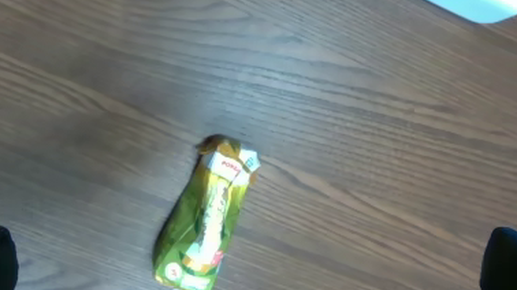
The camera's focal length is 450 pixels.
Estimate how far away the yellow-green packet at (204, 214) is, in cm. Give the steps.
Actual size: about 5.6 cm
Edges: (177, 204), (234, 226)
Size in the image = sqrt((234 - 177)^2 + (226 - 204)^2) = 61 px
Distance = focal length * actual size / size in the image = 450 * 5.6 / 61 = 41.3 cm
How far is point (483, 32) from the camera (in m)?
0.47
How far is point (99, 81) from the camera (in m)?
0.40
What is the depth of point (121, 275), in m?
0.41
